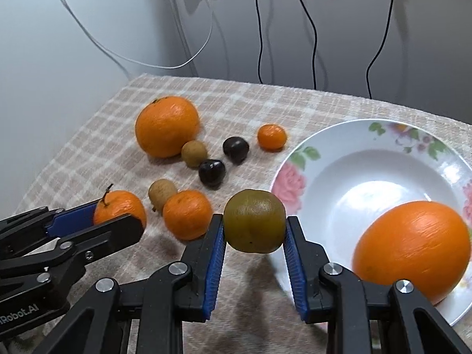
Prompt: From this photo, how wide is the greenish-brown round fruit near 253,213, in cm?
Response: 2.9 centimeters.

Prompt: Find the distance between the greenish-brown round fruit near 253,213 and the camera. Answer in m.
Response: 0.107 meters.

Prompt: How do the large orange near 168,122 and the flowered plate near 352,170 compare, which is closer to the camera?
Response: The flowered plate.

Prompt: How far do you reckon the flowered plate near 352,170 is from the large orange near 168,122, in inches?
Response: 6.9 inches.

